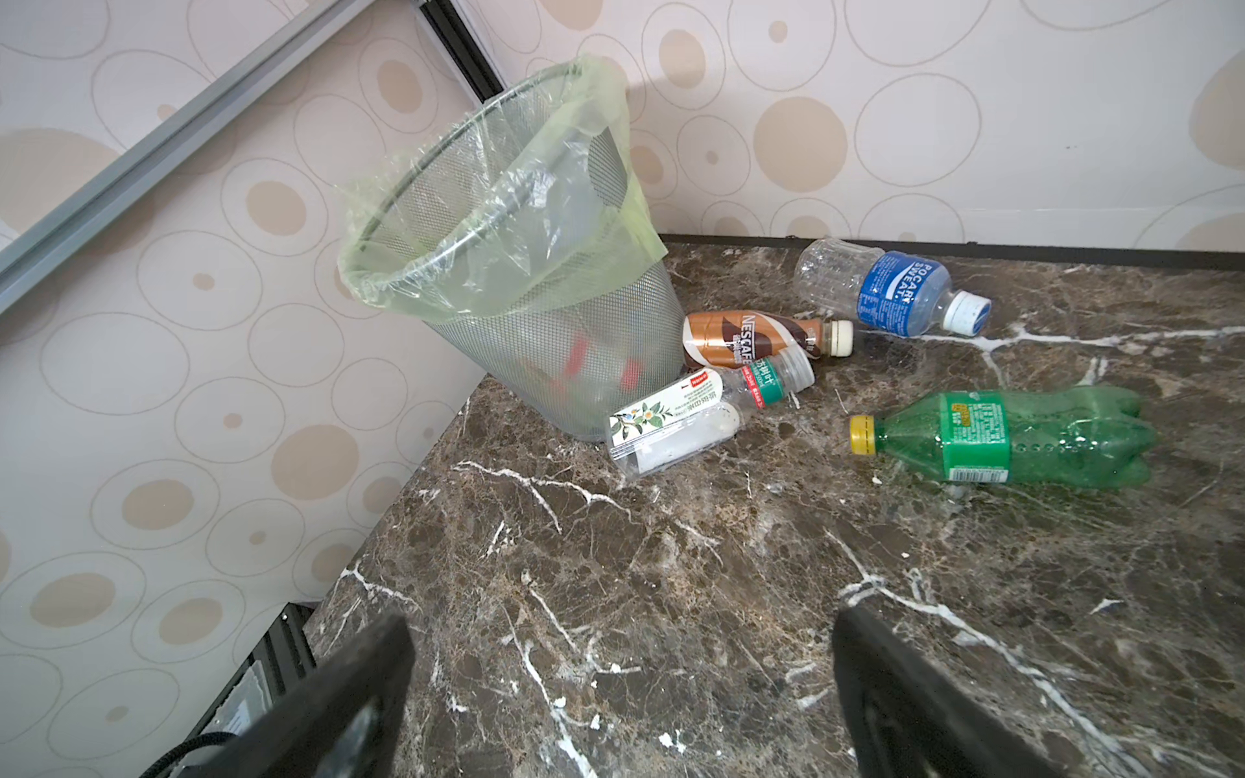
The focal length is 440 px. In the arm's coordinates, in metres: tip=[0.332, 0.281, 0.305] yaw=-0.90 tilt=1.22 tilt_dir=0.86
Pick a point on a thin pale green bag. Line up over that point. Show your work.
Thin pale green bag: pixel (592, 323)
Spot straight below the gripper: (816, 734)
Gap right in the image ~ -0.090 m
Gap up in the image ~ 0.265 m
Image right, in the arm's axes = (cos(yaw), sin(yaw)) = (cos(-0.90), sin(-0.90)) = (0.622, -0.783)
Image up, in the arm's axes = (-sin(yaw), cos(yaw)) = (0.783, 0.622)
Move = gap right * image right + gap up * image up = -0.090 * (0.622, -0.783) + 0.265 * (0.783, 0.622) = (0.152, 0.235) m
Target = tip + move = (0.332, 0.281) + (0.152, 0.235) = (0.484, 0.516) m
Length of the move = sqrt(0.152**2 + 0.235**2) = 0.280 m
Already lined up (within 0.02 m)? 0.280 >= 0.02, so no
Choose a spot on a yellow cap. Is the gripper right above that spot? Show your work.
Yellow cap: pixel (863, 436)
Spot straight below the gripper: (816, 734)
Gap right in the image ~ 0.090 m
Gap up in the image ~ 0.168 m
Image right, in the arm's axes = (cos(yaw), sin(yaw)) = (cos(-0.90), sin(-0.90)) = (0.622, -0.783)
Image up, in the arm's axes = (-sin(yaw), cos(yaw)) = (0.783, 0.622)
Move = gap right * image right + gap up * image up = 0.090 * (0.622, -0.783) + 0.168 * (0.783, 0.622) = (0.188, 0.034) m
Target = tip + move = (0.332, 0.281) + (0.188, 0.034) = (0.520, 0.315) m
Length of the move = sqrt(0.188**2 + 0.034**2) = 0.191 m
Lined up (within 0.02 m)? 0.191 >= 0.02, so no
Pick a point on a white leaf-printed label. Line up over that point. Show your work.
White leaf-printed label: pixel (670, 413)
Spot straight below the gripper: (816, 734)
Gap right in the image ~ -0.059 m
Gap up in the image ~ 0.228 m
Image right, in the arm's axes = (cos(yaw), sin(yaw)) = (cos(-0.90), sin(-0.90)) = (0.622, -0.783)
Image up, in the arm's axes = (-sin(yaw), cos(yaw)) = (0.783, 0.622)
Move = gap right * image right + gap up * image up = -0.059 * (0.622, -0.783) + 0.228 * (0.783, 0.622) = (0.142, 0.188) m
Target = tip + move = (0.332, 0.281) + (0.142, 0.188) = (0.474, 0.469) m
Length of the move = sqrt(0.142**2 + 0.188**2) = 0.236 m
Already lined up (within 0.02 m)? 0.236 >= 0.02, so no
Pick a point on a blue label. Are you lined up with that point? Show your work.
Blue label: pixel (892, 289)
Spot straight below the gripper: (816, 734)
Gap right in the image ~ 0.154 m
Gap up in the image ~ 0.280 m
Image right, in the arm's axes = (cos(yaw), sin(yaw)) = (cos(-0.90), sin(-0.90)) = (0.622, -0.783)
Image up, in the arm's axes = (-sin(yaw), cos(yaw)) = (0.783, 0.622)
Move = gap right * image right + gap up * image up = 0.154 * (0.622, -0.783) + 0.280 * (0.783, 0.622) = (0.315, 0.054) m
Target = tip + move = (0.332, 0.281) + (0.315, 0.054) = (0.647, 0.335) m
Length of the move = sqrt(0.315**2 + 0.054**2) = 0.320 m
Lined up (within 0.02 m)? 0.320 >= 0.02, so no
